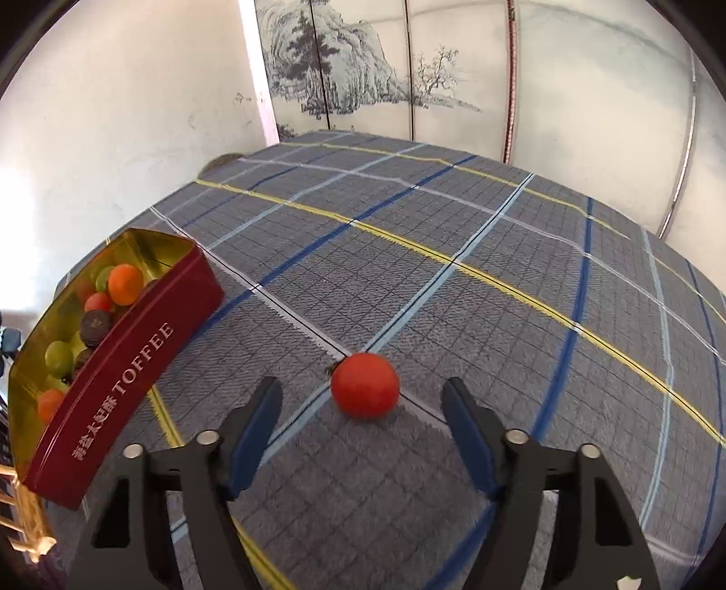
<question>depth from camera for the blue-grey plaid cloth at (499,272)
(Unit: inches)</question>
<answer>about 7.5 inches</answer>
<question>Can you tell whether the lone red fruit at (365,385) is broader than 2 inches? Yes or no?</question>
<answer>no</answer>
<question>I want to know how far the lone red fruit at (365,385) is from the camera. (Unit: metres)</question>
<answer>about 0.116 metres</answer>
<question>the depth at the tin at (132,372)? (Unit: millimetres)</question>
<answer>about 129 millimetres</answer>
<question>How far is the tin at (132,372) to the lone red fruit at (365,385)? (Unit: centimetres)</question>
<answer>about 14.8 centimetres</answer>
